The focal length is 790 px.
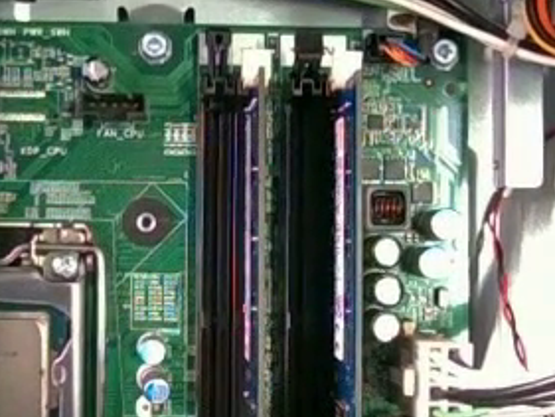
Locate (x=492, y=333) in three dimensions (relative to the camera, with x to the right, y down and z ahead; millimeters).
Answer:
(56, 33, 210)

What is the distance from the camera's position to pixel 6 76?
7.44 inches

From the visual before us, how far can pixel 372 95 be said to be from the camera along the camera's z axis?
0.657 feet

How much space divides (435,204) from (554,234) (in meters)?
0.04

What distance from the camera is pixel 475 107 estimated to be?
211 mm

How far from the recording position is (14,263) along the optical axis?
0.602 feet

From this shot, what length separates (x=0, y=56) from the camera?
0.19 m

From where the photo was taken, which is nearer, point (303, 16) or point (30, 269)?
point (30, 269)

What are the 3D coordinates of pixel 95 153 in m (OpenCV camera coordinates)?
(-0.045, -0.014, 0.191)

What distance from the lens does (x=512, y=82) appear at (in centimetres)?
20.9

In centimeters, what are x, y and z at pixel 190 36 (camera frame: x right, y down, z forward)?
(-2.2, -4.3, 19.5)

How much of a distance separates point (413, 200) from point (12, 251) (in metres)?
0.10

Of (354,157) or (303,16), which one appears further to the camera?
(303,16)

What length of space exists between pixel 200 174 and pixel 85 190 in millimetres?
28

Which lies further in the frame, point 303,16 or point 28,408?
point 303,16

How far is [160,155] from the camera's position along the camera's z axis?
0.19 meters

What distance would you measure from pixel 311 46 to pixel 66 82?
0.06 metres

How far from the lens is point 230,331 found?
0.19m

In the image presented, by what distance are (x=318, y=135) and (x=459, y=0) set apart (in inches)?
1.89

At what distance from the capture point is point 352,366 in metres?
0.17

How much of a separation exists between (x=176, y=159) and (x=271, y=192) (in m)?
0.03
